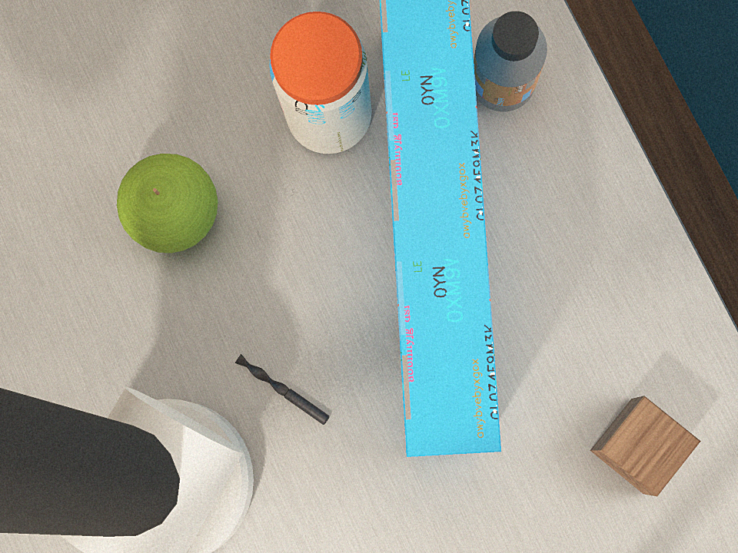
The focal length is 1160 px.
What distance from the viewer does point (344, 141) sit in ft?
2.71

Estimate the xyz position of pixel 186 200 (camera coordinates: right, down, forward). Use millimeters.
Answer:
(-124, -52, 792)

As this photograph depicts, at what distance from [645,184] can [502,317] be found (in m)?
0.14

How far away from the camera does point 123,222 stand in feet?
2.64

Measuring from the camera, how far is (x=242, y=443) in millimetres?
811

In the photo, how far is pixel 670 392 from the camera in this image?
32.41 inches

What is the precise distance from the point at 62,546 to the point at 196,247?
23.1cm

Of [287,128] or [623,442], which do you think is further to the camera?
[287,128]

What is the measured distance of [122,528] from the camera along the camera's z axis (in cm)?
65.6

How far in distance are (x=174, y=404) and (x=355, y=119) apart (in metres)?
0.23

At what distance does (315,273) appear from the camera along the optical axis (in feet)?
2.77

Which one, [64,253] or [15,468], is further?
[64,253]

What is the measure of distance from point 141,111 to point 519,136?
28.0 cm

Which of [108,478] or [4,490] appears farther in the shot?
[108,478]

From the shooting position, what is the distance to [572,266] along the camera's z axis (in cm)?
83.9

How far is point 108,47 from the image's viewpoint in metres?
0.87

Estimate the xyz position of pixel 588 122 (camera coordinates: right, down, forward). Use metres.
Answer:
(0.161, -0.113, 0.854)
